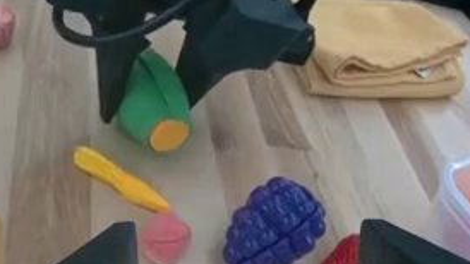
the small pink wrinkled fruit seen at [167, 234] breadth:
28 mm
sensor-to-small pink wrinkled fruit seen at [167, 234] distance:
310 mm
